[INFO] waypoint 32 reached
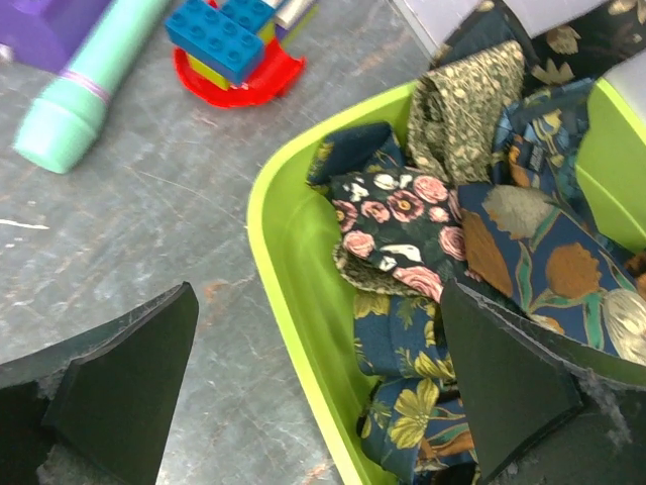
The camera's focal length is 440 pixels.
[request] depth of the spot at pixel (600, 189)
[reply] Its depth is about 0.335 meters.
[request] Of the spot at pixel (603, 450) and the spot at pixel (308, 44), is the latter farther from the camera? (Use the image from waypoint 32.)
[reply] Yes.
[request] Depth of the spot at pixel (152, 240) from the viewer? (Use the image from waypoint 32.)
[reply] About 0.330 meters from the camera.
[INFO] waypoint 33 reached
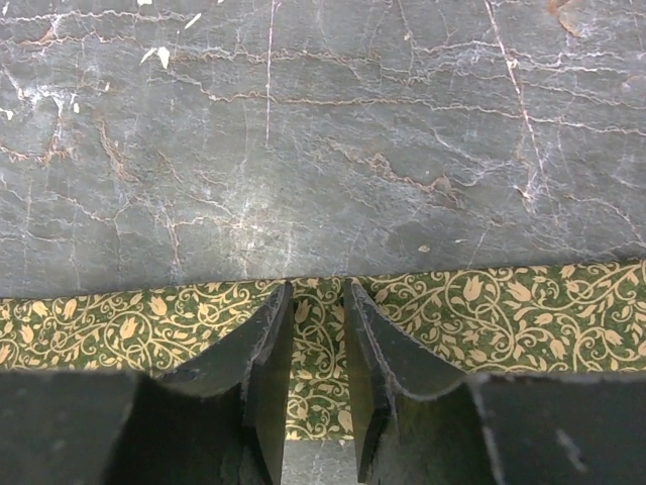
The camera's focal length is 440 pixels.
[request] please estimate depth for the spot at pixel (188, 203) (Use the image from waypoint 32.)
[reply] 0.340 meters, roughly.
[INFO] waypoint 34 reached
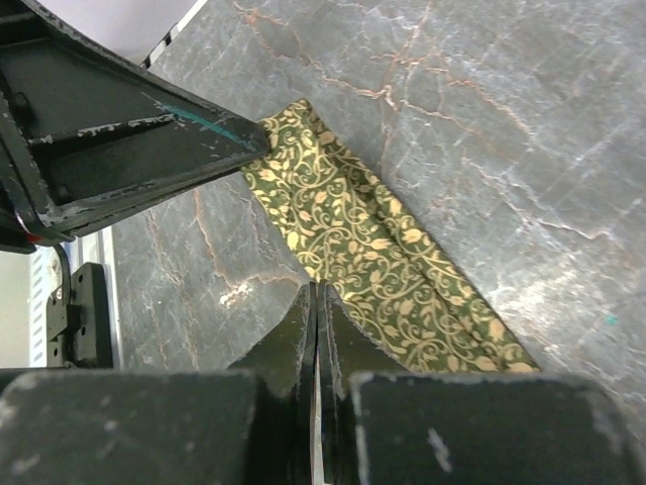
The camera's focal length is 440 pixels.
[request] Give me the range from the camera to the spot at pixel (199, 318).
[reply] Looks like 0.240 meters.
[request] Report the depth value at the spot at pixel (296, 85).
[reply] 0.230 meters from the camera.
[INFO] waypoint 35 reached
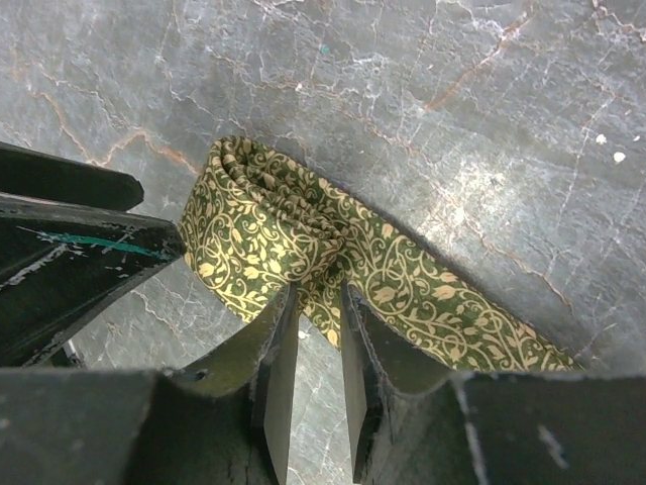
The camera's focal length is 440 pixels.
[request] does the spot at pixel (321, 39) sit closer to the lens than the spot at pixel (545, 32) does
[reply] No.
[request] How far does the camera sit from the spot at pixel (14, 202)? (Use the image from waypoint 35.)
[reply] I'd estimate 0.115 meters.
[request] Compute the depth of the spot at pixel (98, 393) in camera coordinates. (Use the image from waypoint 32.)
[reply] The spot at pixel (98, 393) sits about 0.084 meters away.
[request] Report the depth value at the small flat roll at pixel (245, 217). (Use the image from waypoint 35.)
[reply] Close to 0.153 meters.
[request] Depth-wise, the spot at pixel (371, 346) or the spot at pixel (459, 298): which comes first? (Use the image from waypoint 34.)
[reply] Looks like the spot at pixel (371, 346).
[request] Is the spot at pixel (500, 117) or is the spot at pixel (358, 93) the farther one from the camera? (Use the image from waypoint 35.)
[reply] I think the spot at pixel (358, 93).
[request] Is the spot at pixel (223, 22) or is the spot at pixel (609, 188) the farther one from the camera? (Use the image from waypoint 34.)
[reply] The farther one is the spot at pixel (223, 22).
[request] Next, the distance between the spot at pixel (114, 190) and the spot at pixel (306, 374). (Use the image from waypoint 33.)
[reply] Just about 0.103 meters.
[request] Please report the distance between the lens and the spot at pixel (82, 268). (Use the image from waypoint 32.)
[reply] Roughly 0.321 meters.
